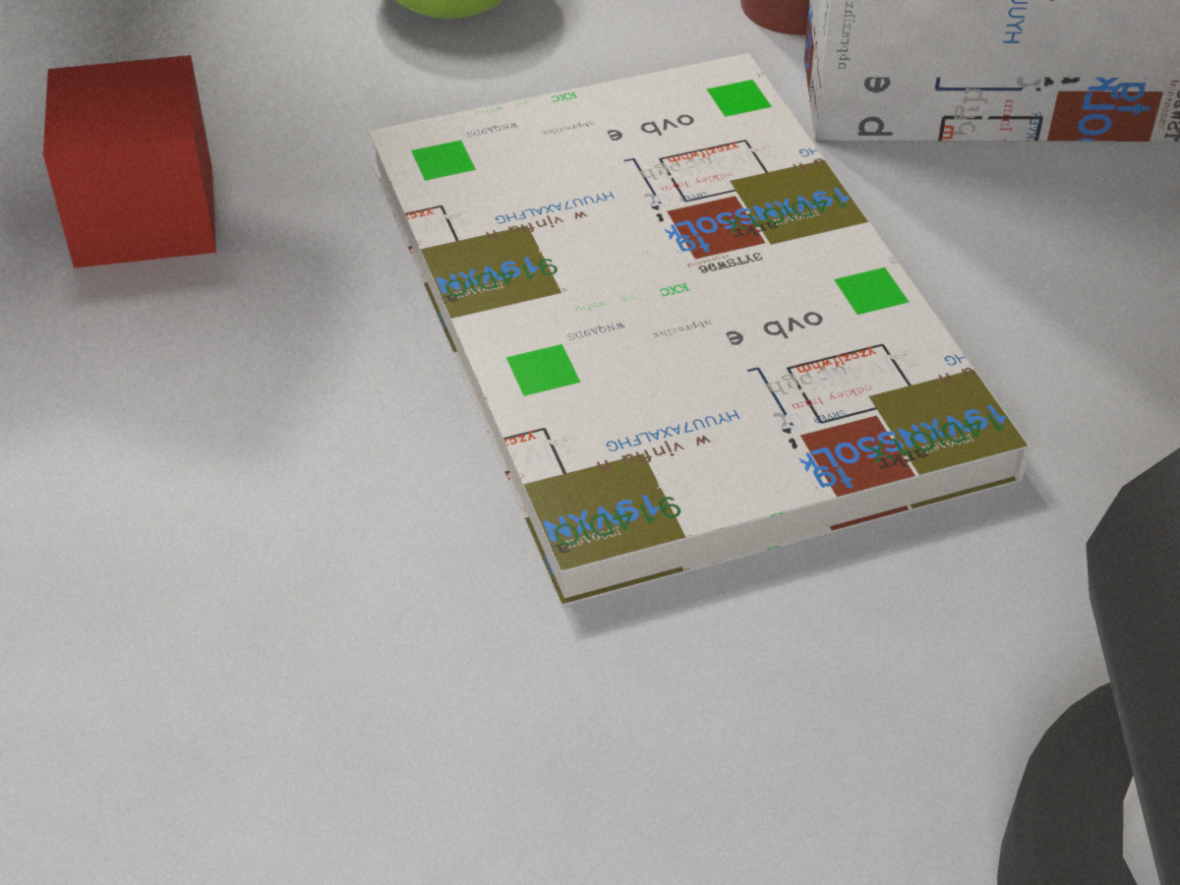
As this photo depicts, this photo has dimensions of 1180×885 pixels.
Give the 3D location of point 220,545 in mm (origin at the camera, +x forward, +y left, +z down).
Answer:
(581, 118, 33)

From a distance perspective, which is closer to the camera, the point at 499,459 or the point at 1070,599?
the point at 1070,599

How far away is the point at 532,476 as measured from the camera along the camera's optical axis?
0.58 meters

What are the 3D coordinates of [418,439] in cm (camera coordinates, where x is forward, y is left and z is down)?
(61.4, 5.8, -0.1)

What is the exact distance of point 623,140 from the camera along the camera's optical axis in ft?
2.30

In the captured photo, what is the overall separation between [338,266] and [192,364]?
70 millimetres

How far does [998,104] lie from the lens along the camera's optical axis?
2.345 feet

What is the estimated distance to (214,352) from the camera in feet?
2.11

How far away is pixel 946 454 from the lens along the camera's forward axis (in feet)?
1.92

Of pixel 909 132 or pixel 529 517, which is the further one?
pixel 909 132

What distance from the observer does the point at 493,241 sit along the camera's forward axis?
65.9 centimetres

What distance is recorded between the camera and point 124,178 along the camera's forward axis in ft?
2.13

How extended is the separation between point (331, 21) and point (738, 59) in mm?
182

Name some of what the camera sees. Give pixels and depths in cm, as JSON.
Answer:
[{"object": "book", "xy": [682, 325], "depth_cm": 62.7}]

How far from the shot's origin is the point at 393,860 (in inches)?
19.76

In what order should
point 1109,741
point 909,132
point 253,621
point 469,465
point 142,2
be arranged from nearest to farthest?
point 1109,741
point 253,621
point 469,465
point 909,132
point 142,2

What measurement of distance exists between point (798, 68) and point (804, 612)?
0.957ft

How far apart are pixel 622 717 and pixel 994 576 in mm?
130
